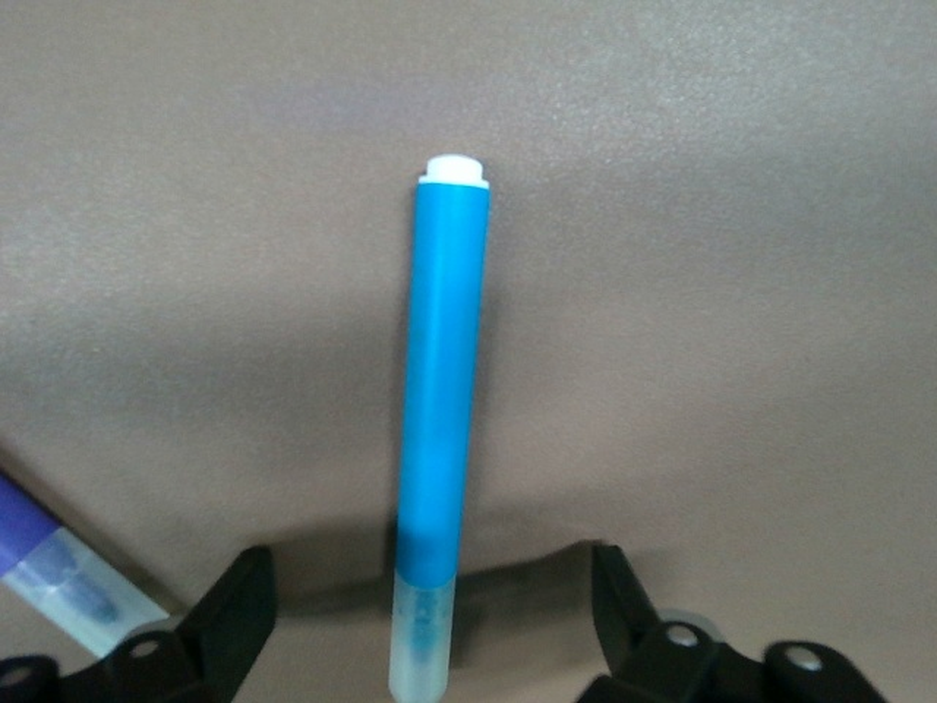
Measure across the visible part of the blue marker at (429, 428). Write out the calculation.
Actual size ≈ 1.5 cm
Opposite edges: (403, 427), (469, 431)
Apparent size = √((469 − 403)² + (431 − 427)²) = 66 px
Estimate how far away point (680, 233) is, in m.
0.133
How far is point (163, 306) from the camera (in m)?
0.131
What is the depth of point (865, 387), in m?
0.143
